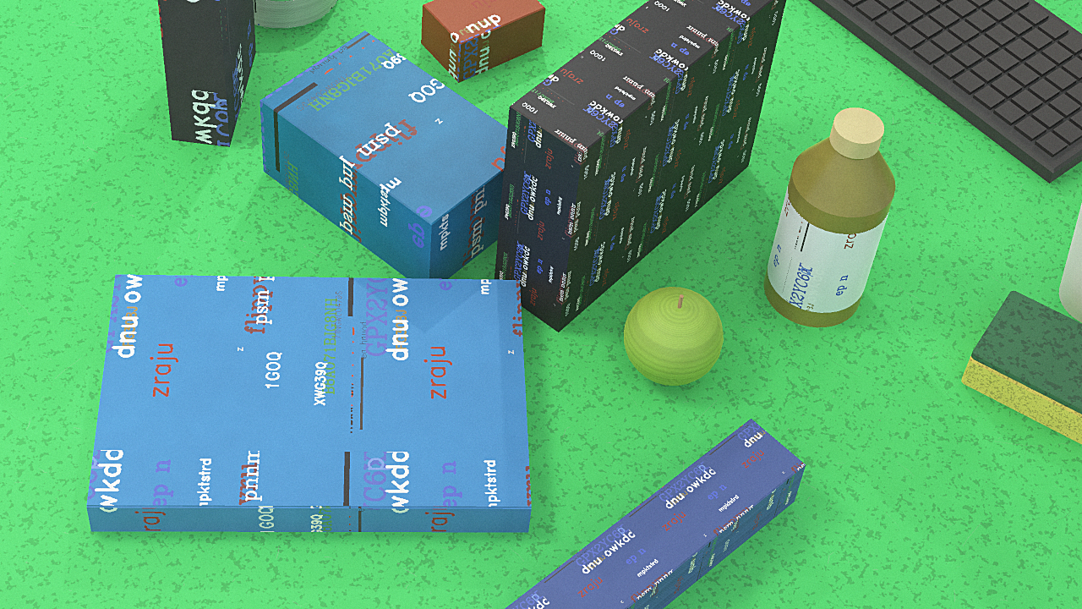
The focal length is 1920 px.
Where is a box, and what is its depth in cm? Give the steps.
Location: (480, 33)
Edges: (421, 41), (542, 41)
Size in pixels = 542 - 421 = 121 px
Physical size ≈ 8.6 cm
Depth = focal length * physical size / size in pixels = 1920 * 8.6 / 121 = 136.5 cm
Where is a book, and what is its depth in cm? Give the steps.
Location: (312, 406)
Edges: (99, 402), (525, 408)
Size in pixels = sqrt((525 - 99)^2 + (408 - 402)^2) = 426 px
Physical size ≈ 24.8 cm
Depth = focal length * physical size / size in pixels = 1920 * 24.8 / 426 = 111.8 cm
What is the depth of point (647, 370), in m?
1.160
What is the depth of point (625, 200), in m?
1.170
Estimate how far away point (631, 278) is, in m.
1.239
